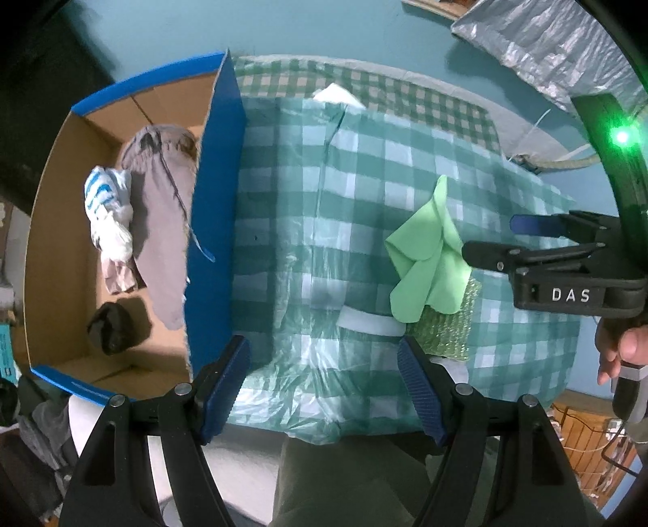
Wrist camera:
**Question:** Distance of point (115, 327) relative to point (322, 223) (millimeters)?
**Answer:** 240 millimeters

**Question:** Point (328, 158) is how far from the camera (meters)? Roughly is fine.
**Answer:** 0.26 meters

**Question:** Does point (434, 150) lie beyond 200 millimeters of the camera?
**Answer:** yes

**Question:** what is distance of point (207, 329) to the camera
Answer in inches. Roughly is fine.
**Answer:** 6 inches

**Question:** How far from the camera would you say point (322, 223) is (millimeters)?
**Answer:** 248 millimeters

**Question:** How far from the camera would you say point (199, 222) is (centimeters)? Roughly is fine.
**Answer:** 14 centimeters

